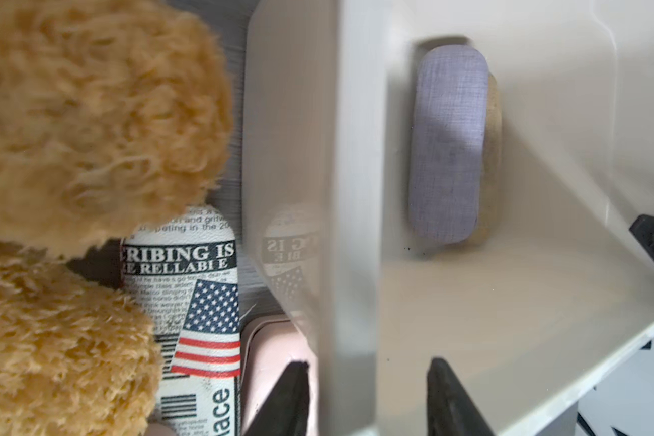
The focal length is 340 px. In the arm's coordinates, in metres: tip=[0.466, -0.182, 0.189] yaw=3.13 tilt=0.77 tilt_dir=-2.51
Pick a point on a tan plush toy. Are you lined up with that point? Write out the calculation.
Tan plush toy: at (51, 89)
Spot straight below the gripper: (360, 380)
Error right in the picture ≈ -0.065 m
Error up in the picture ≈ 0.070 m
Picture right, in the arm's axes = (cos(yaw), sin(yaw)) = (cos(3.13), sin(3.13)) = (-1.000, 0.012)
Picture up, in the arm's axes = (-sin(yaw), cos(yaw)) = (-0.012, -1.000)
Move = error right · picture right + error up · picture up = -0.065 · (-1.000, 0.012) + 0.070 · (-0.012, -1.000) = (0.064, -0.071) m
Target = tip + move = (0.466, -0.182) + (0.064, -0.071) = (0.530, -0.253) m
Length of the move = √(0.064² + (-0.071)²) = 0.096 m
Lined up (within 0.02 m)? 0.096 ≥ 0.02, so no
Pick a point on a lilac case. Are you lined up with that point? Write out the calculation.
Lilac case: at (454, 70)
Spot straight below the gripper: (360, 380)
Error right in the picture ≈ 0.175 m
Error up in the picture ≈ 0.135 m
Picture right, in the arm's axes = (cos(yaw), sin(yaw)) = (cos(3.13), sin(3.13)) = (-1.000, 0.012)
Picture up, in the arm's axes = (-sin(yaw), cos(yaw)) = (-0.012, -1.000)
Move = error right · picture right + error up · picture up = 0.175 · (-1.000, 0.012) + 0.135 · (-0.012, -1.000) = (-0.177, -0.133) m
Target = tip + move = (0.466, -0.182) + (-0.177, -0.133) = (0.289, -0.315) m
Length of the move = √((-0.177)² + (-0.133)²) = 0.221 m
Lined up (within 0.02 m)? 0.221 ≥ 0.02, so no
